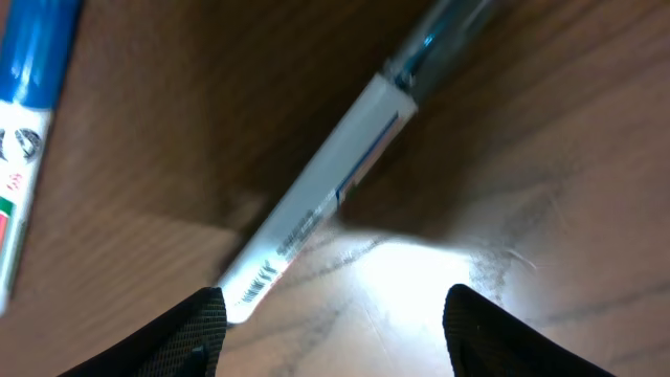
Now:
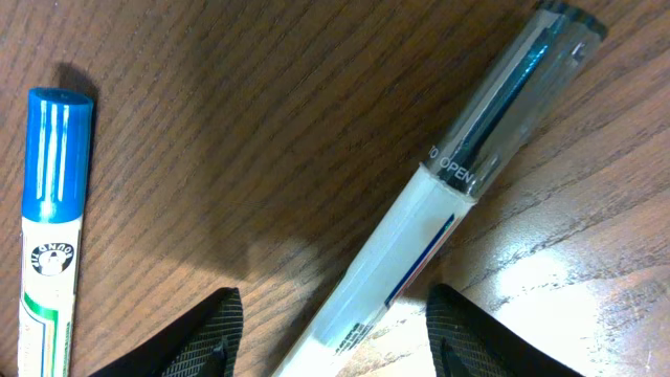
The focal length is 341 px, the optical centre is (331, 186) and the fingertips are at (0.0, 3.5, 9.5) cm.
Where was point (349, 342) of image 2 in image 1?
[300, 231]
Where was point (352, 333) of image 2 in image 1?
[304, 221]
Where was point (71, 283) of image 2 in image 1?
[32, 180]
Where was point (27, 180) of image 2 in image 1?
[6, 58]
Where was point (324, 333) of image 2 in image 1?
[276, 225]
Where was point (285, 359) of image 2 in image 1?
[234, 264]
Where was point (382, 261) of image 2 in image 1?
[338, 151]
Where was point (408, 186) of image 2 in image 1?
[366, 90]
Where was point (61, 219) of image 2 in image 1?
[32, 104]
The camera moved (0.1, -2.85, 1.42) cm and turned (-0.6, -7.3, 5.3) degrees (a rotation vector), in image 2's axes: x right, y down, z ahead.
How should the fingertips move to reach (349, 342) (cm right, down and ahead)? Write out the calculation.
In image 1: (300, 231)
Lens distortion: small
Corrected for the turn = (300, 231) rotated by (0.6, 7.3, -5.3) degrees = (348, 228)
Disparity in y = 228 - 342 = -114 px
Pixels from centre = 228 - 186 = 42 px
Depth = (focal length × move down - pixels from centre × move ahead) / disparity = (341 × (-2.85) - 42 × 1.42) / (-114) = (-971.85 - 59.64) / (-114) = -1031.49 / (-114) = 9.0 cm
Right of the camera = (x - centre x) × depth / focal length = (349 - 331) × 9.0 / 341 = 0.5 cm
Down from the camera = (y - centre y) × depth / focal length = (342 - 186) × 9.0 / 341 = 4.1 cm
From the fingertips = (right, down, depth) - fingertips = (0.5, 4.1, 9.0) - (0.0, 3.5, 9.5) = (0.5, 0.6, -0.5) cm
Would closing now pinch that exact spot? yes
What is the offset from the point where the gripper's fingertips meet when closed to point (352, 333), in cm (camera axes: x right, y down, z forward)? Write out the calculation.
In image 1: (304, 221)
Lens distortion: small
Corrected for the turn = (304, 221) rotated by (0.6, 7.3, -5.3) degrees = (351, 218)
Disparity in y = 218 - 333 = -115 px
Pixels from centre = 218 - 186 = 32 px
Depth = (focal length × move down - pixels from centre × move ahead) / disparity = (341 × (-2.85) - 32 × 1.42) / (-115) = (-971.85 - 45.44) / (-115) = -1017.29 / (-115) = 8.8 cm
Right of the camera = (x - centre x) × depth / focal length = (352 - 331) × 8.8 / 341 = 0.5 cm
Down from the camera = (y - centre y) × depth / focal length = (333 - 186) × 8.8 / 341 = 3.8 cm
From the fingertips = (right, down, depth) - fingertips = (0.5, 3.8, 8.8) - (0.0, 3.5, 9.5) = (0.5, 0.3, -0.7) cm
Would closing now pinch that exact spot? yes
